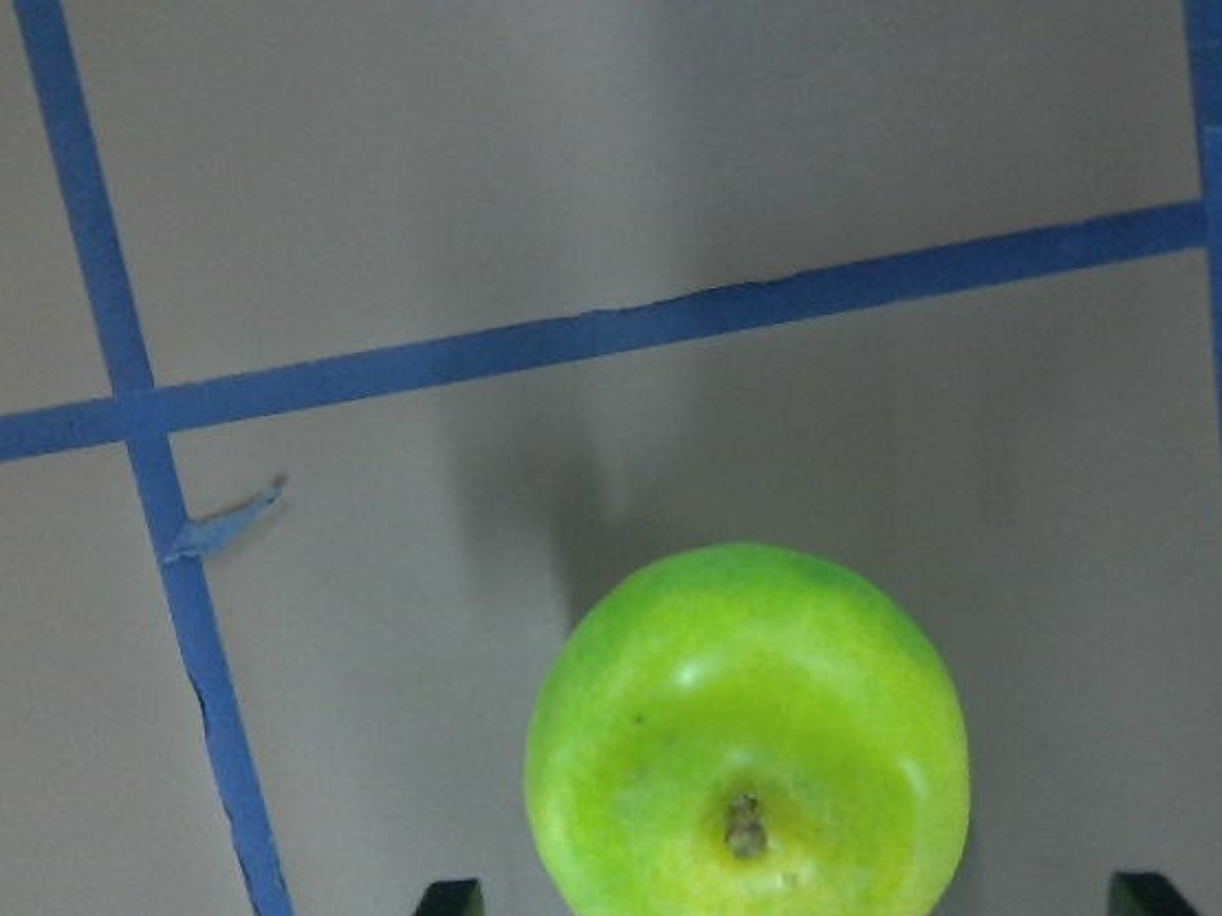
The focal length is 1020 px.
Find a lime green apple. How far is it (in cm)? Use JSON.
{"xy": [745, 760], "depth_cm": 16.7}
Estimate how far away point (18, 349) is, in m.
0.219
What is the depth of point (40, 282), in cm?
21.7
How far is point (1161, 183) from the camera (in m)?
0.210
